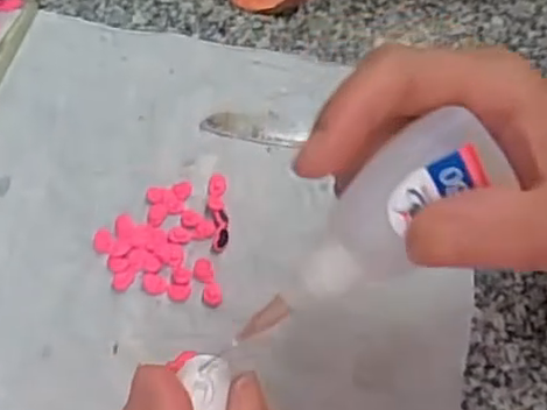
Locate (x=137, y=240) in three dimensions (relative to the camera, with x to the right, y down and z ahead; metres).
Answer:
(-0.071, 0.018, 0.366)

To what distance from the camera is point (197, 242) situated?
370 mm

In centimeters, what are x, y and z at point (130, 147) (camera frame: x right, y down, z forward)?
(-8.1, -3.3, 39.4)

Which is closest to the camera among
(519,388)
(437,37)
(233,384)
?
(233,384)

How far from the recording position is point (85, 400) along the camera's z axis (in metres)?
0.334

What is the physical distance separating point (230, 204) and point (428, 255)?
197 millimetres

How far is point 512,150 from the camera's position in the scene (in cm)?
21.6

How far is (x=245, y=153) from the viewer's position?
0.398 metres

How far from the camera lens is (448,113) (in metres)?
0.209

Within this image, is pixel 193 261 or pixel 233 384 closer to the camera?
pixel 233 384

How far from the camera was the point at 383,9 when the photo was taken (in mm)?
449

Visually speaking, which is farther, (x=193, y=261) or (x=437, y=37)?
(x=437, y=37)

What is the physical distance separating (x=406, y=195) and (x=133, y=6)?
0.293 metres

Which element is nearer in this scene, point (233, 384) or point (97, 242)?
point (233, 384)

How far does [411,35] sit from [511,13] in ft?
0.211

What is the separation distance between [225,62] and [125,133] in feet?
0.245

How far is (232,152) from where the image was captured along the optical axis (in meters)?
0.397

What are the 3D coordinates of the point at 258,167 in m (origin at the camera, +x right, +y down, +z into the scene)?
(-0.009, -0.021, 0.395)

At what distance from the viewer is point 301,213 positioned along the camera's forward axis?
387 mm

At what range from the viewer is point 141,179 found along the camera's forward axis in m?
0.385

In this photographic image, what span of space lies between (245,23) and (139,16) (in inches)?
2.60

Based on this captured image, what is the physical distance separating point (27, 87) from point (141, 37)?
7.5 centimetres

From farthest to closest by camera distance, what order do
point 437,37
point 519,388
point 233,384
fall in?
point 437,37, point 519,388, point 233,384
